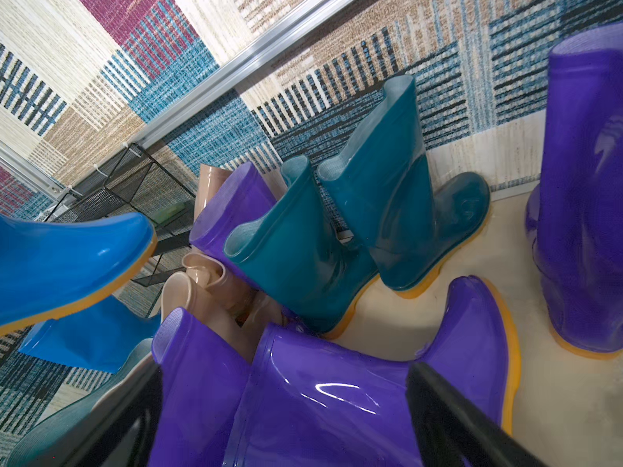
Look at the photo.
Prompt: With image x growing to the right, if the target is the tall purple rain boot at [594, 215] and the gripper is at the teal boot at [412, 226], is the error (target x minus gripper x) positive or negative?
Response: positive

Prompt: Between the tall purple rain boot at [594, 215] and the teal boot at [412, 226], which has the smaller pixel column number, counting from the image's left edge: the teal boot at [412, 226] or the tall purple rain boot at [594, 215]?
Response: the teal boot

